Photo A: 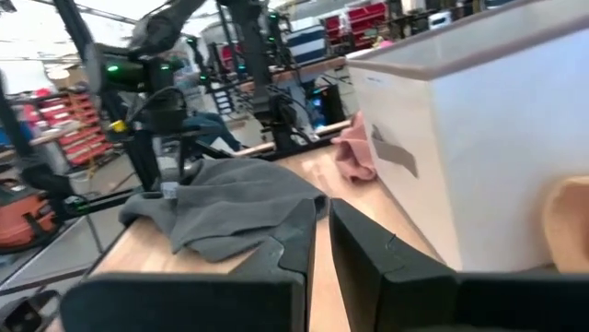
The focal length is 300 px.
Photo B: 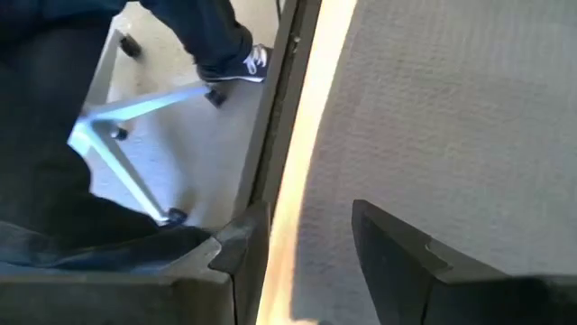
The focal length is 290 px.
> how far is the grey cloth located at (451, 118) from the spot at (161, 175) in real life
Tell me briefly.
~39.7 in
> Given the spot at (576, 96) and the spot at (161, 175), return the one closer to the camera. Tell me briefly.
The spot at (576, 96) is in front.
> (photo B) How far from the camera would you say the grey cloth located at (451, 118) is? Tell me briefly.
4.9 in or so.
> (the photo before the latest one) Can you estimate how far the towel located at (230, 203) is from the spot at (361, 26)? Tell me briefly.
It comes to 194.6 in.
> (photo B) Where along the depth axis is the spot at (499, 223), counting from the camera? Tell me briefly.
The depth is 4.5 in.
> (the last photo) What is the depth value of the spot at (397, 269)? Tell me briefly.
Estimated at 2.9 in.
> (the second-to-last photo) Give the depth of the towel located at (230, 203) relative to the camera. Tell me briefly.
The depth is 20.3 in.
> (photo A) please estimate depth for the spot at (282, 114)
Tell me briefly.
Approximately 28.8 in.
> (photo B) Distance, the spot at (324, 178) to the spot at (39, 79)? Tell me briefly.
~15.0 in
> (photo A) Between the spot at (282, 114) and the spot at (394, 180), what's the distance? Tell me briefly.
Around 15.1 in.
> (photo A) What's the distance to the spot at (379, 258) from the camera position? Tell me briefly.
The depth is 2.6 in.
